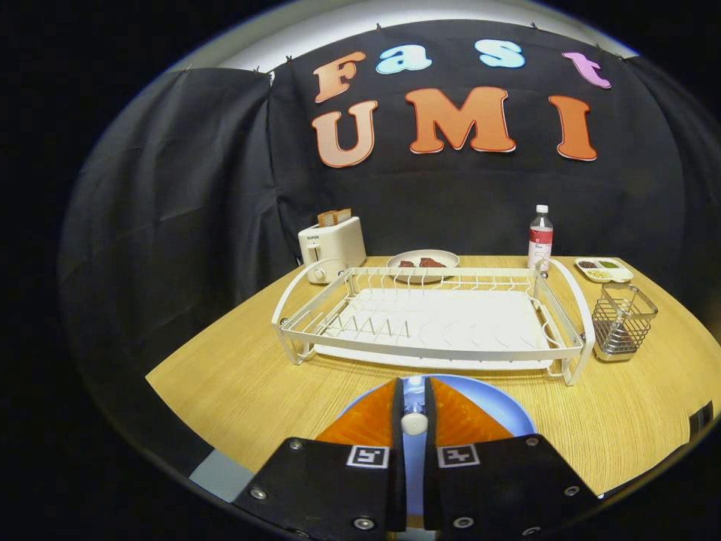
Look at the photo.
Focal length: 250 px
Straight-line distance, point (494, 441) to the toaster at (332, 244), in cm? It comes to 56.7cm.
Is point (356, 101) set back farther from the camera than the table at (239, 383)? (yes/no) yes
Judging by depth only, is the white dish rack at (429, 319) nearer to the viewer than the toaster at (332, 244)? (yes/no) yes
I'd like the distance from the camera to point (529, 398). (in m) About 0.182m.
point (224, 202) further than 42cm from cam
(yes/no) yes
